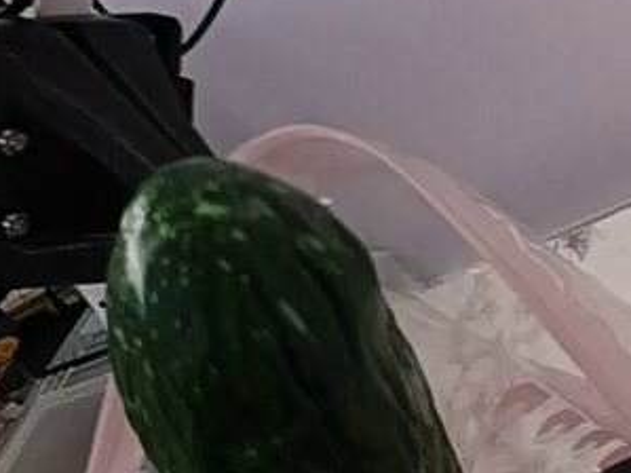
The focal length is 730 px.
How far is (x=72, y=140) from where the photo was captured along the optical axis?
0.170 metres

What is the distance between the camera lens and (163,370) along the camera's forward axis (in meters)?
0.075

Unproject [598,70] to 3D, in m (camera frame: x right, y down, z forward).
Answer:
(0.247, -0.140, 0.589)

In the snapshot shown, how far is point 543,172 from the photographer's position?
65.6 cm

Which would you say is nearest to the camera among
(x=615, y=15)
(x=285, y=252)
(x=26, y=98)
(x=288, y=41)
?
(x=285, y=252)

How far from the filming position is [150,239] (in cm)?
7.5

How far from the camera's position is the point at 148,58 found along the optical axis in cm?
16.6

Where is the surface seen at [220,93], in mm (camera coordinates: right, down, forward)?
(-92, -137, 691)

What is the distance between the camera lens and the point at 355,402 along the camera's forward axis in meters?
0.077

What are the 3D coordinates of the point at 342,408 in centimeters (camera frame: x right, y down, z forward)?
(0.3, 1.8, 7.6)

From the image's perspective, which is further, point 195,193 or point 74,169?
point 74,169

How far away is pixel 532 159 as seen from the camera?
0.651m

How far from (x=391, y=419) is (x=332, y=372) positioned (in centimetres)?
1.1

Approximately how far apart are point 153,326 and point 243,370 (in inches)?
0.42

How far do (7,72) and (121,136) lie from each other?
36 mm

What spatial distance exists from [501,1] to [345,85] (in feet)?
0.533

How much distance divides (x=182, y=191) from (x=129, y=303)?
0.044 ft

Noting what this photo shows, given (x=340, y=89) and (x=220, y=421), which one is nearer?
(x=220, y=421)

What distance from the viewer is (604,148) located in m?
0.627

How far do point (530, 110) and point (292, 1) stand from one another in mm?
235

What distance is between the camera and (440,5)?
59.2 cm

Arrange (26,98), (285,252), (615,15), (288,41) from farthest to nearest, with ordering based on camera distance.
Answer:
(288,41), (615,15), (26,98), (285,252)
